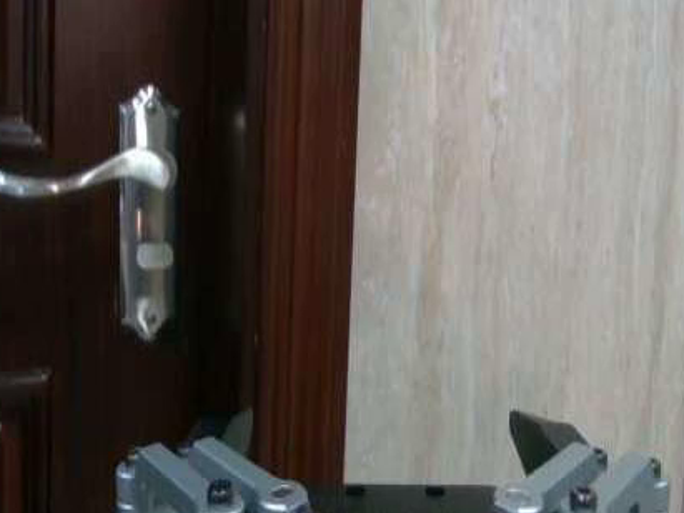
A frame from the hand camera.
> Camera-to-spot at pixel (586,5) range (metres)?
0.504 m
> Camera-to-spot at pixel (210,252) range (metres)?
0.425 m
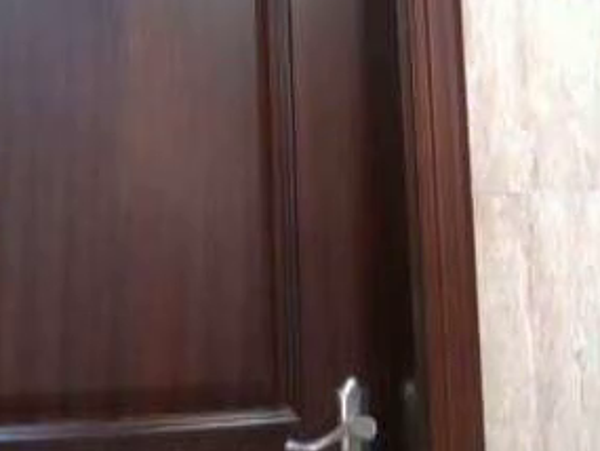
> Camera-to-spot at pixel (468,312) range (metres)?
0.810 m
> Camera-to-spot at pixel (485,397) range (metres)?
0.822 m
